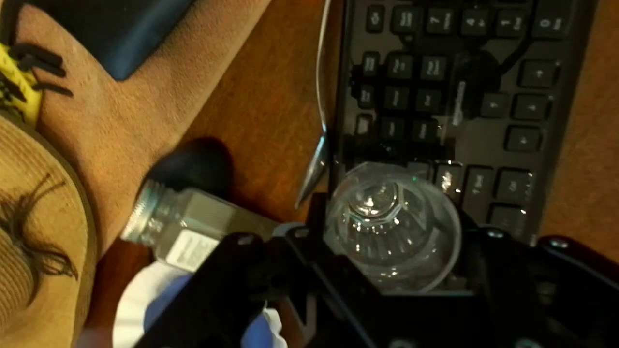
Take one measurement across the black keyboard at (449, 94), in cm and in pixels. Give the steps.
Real size ~ 13.9 cm
Endpoints: (339, 68), (566, 123)
Size in the image = sqrt((566 - 339)**2 + (123 - 68)**2) = 234 px
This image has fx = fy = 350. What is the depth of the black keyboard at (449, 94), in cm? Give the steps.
Depth = focal length * real size / size in the image = 350 * 13.9 / 234 = 20.8 cm
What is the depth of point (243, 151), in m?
0.275
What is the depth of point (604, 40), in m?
0.200
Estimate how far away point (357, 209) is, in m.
0.179
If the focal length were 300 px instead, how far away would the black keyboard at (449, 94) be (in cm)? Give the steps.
Depth = focal length * real size / size in the image = 300 * 13.9 / 234 = 17.8 cm
